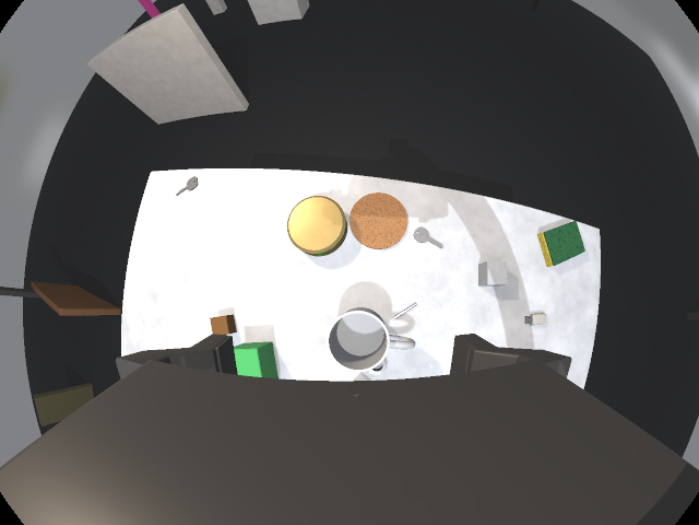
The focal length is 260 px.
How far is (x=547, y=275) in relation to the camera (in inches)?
13.76

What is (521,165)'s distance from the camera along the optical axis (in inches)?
43.12

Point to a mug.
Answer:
(362, 340)

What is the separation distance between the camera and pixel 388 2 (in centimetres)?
134.0

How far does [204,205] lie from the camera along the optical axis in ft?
1.366

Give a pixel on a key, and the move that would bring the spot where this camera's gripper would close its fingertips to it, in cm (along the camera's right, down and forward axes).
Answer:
[425,236], offset (11.5, -8.0, 26.8)

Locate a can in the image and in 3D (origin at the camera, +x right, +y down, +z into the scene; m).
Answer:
(317, 225), at (-0.045, -0.051, 0.355)

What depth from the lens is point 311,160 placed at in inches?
46.75

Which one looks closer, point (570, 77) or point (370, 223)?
point (370, 223)

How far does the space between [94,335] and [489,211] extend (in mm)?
2359

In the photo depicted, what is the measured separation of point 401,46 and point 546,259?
1658mm

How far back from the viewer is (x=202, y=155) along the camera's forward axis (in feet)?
4.136

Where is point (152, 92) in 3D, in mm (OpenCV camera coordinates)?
(-1174, -1012, 995)

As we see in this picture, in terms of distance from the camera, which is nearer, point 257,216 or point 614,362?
point 257,216

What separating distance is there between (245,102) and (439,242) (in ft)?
4.739

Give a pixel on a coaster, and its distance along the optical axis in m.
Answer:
[378,221], 0.381 m

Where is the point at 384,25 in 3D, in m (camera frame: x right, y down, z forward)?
(0.252, -1.677, 1.293)

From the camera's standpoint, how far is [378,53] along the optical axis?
1255mm

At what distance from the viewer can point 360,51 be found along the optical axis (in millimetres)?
1266

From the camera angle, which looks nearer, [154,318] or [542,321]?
[542,321]

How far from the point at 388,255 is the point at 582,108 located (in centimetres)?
210.1

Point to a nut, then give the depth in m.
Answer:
(379,370), 0.348 m

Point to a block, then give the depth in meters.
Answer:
[256,360], 0.316 meters
